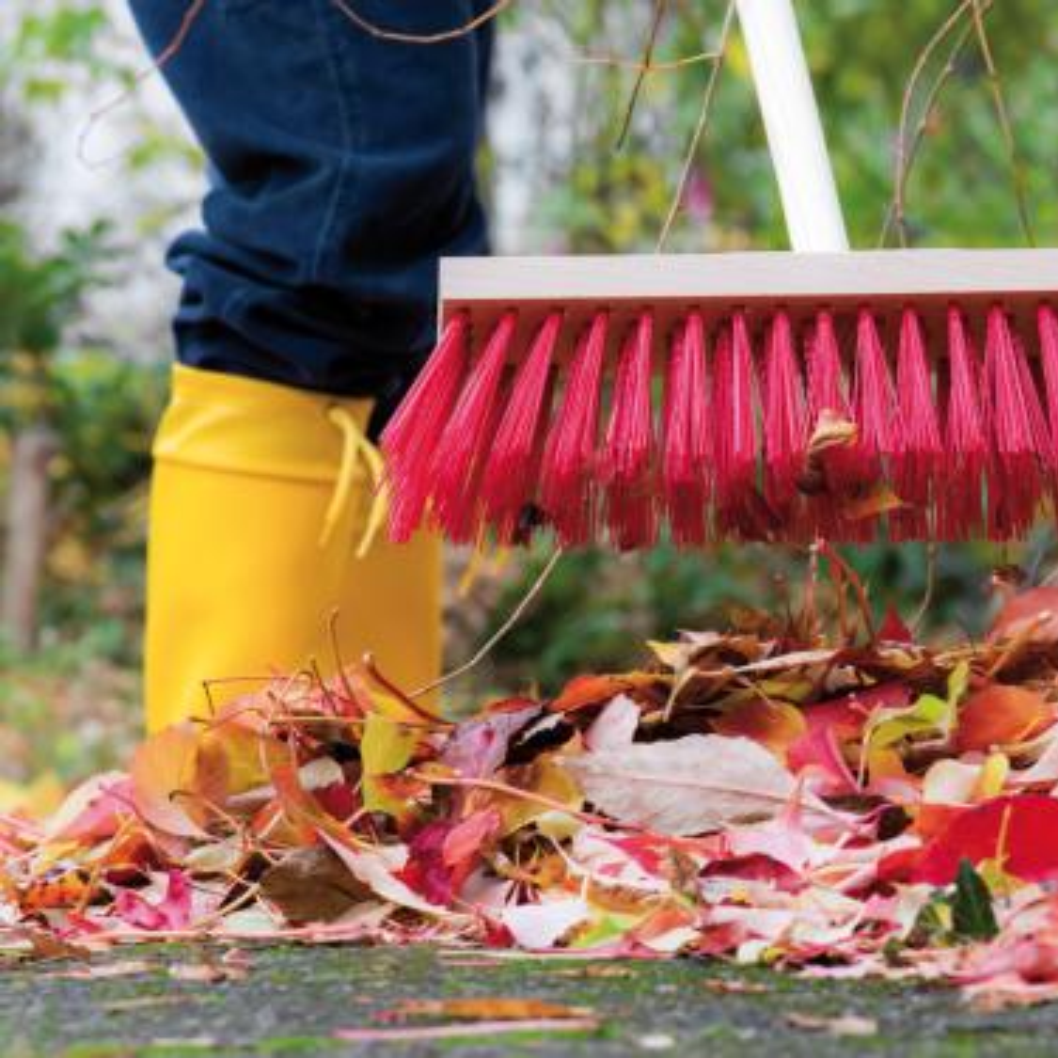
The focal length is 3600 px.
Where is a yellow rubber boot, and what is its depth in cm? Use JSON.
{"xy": [272, 548], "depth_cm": 210.2}
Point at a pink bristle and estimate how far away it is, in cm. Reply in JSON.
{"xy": [576, 441], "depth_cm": 177.6}
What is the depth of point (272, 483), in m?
2.10
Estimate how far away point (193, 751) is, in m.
1.70
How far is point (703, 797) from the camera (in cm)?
160.1
